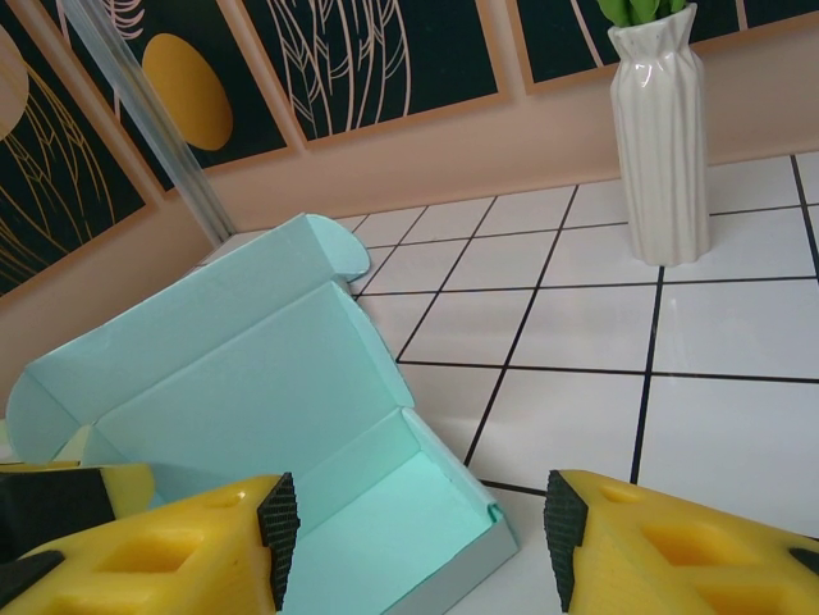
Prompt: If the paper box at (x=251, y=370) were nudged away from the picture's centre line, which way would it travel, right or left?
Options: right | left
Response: left

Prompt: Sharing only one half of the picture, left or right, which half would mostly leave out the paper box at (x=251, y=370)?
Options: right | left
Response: right

